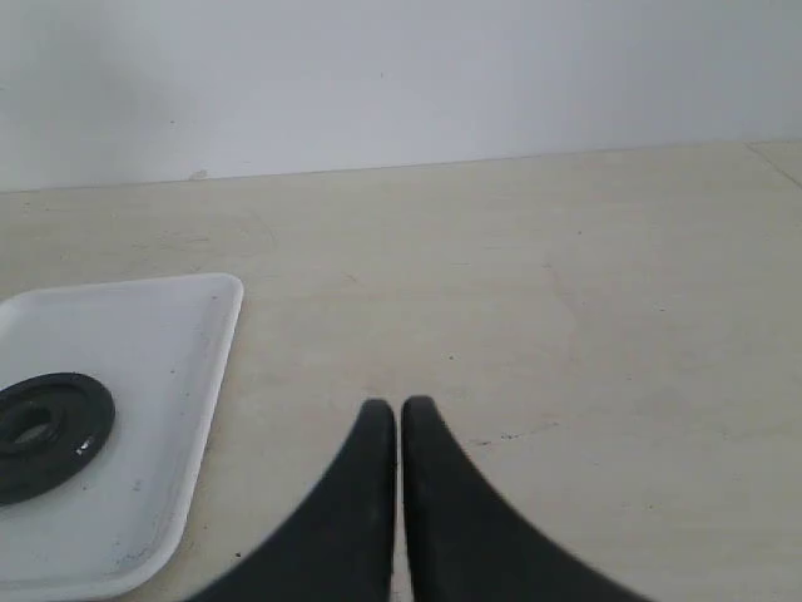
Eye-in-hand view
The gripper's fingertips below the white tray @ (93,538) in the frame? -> No.
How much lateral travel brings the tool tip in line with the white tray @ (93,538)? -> 150 millimeters left, approximately.
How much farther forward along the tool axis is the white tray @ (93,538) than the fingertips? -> Estimated 146 millimeters.
